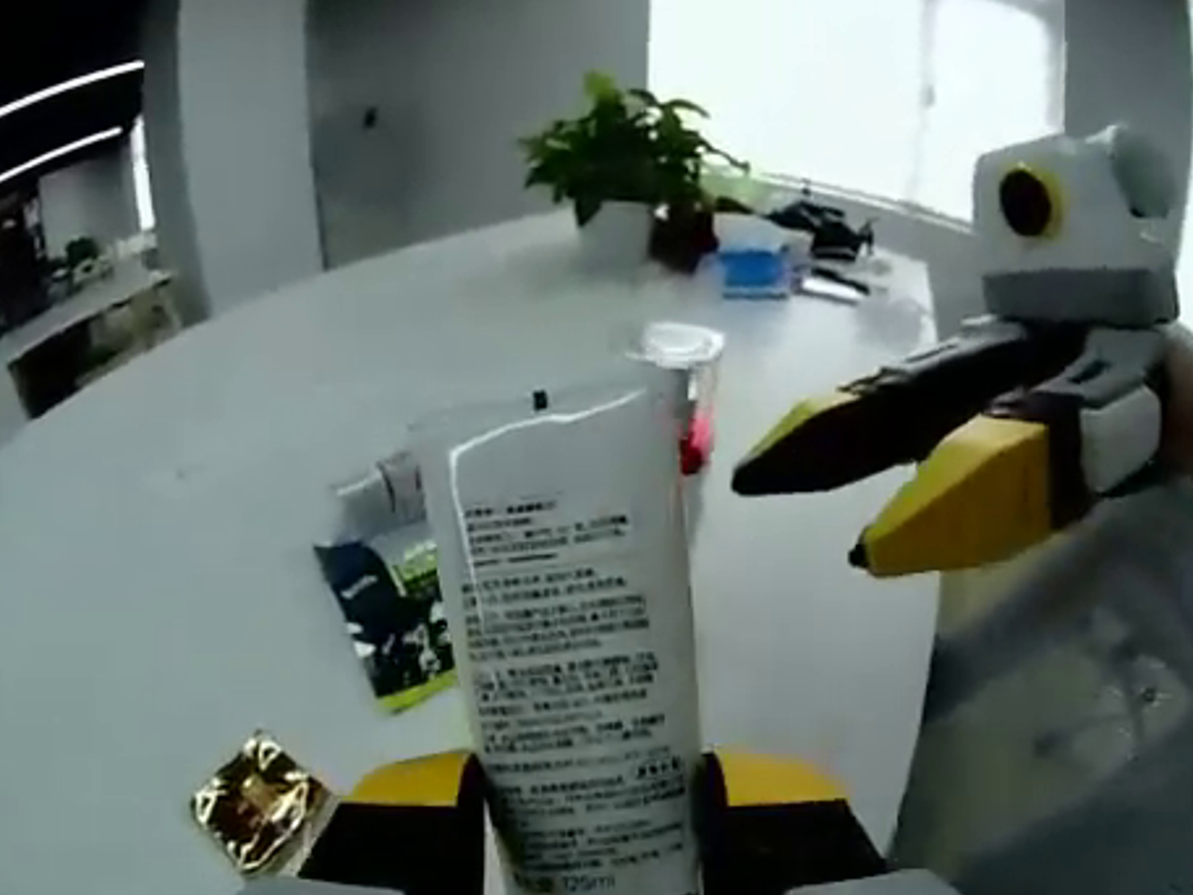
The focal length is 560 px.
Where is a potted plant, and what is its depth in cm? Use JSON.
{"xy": [629, 160], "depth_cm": 78.0}
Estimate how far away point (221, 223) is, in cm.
189.5
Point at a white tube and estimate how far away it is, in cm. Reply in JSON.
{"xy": [553, 490], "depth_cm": 9.3}
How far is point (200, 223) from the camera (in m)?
1.803
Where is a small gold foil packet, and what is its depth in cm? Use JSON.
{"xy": [262, 804], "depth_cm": 20.8}
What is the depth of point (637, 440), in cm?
9.5
